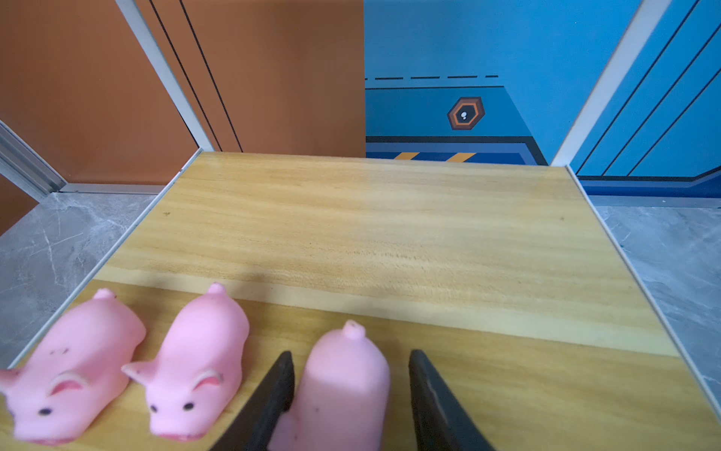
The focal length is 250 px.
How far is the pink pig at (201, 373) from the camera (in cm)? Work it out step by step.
Real size ≈ 3.3 cm
Edges: (165, 336), (228, 401)
Size in pixels = √((228 - 165)² + (401 - 336)²) = 91 px
Distance from the camera = focal length · real size / size in pixels = 250 · 3.3 / 91 = 9.1 cm
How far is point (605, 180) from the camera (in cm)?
38.9
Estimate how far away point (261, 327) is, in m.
0.121
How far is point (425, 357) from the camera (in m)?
0.086
